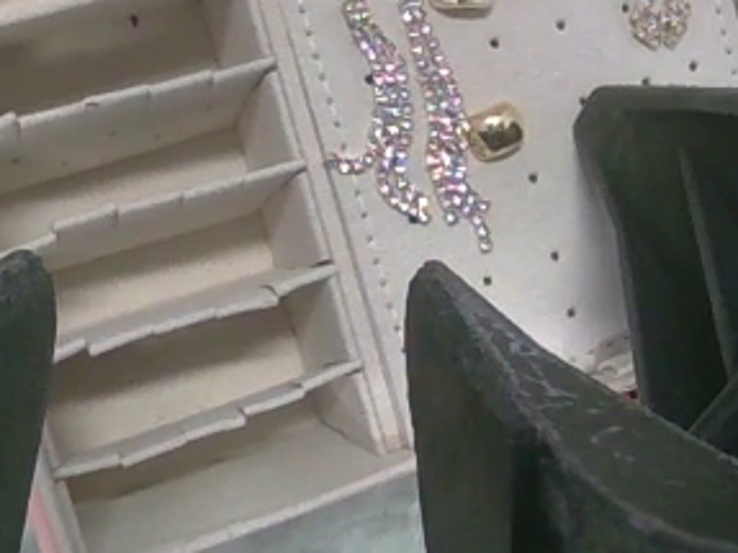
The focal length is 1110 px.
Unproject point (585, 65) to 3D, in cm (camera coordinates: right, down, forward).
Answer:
(4.4, -4.4, 23.1)

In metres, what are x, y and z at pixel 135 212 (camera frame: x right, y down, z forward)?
(-0.043, -0.012, 0.200)

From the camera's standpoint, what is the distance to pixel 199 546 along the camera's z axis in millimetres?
201

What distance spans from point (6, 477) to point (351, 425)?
0.105 metres

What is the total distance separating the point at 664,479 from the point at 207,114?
0.495 feet

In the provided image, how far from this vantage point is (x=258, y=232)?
0.742ft

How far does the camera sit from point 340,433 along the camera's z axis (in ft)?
0.739

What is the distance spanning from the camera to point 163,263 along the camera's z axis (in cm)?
23.3

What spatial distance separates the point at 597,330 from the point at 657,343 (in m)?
0.035

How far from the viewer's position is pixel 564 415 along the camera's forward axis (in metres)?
0.096

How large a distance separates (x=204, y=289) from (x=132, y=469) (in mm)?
40

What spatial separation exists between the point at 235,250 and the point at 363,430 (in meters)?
0.045

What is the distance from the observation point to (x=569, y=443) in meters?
0.089

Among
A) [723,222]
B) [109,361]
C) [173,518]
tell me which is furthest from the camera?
[109,361]

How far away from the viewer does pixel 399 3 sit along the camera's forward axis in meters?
0.214

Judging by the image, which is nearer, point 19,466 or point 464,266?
point 19,466

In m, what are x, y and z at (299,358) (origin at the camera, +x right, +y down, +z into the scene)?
(-0.015, 0.016, 0.231)

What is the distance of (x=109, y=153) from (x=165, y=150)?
13 mm

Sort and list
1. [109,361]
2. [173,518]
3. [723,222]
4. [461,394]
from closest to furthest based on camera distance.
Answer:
[461,394], [723,222], [173,518], [109,361]

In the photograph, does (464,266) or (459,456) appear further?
(464,266)

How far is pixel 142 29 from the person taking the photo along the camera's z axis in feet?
0.691

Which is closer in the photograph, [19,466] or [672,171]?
[19,466]

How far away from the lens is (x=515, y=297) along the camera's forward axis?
0.740ft
